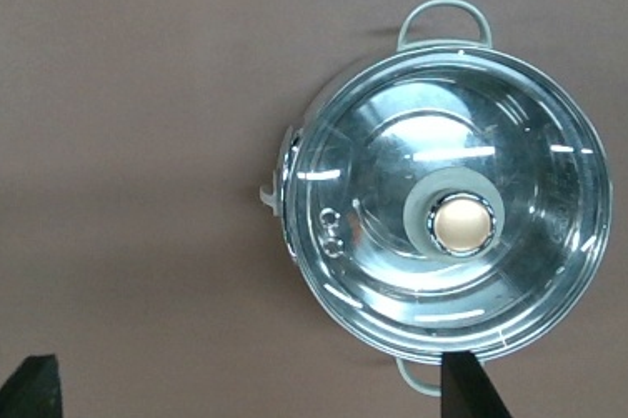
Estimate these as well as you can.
1. How much is the width of the pot at (447, 217)?
Just about 25.4 centimeters.
2. From the camera, how far is the pot at (447, 217)?
The depth is 43.2 centimeters.
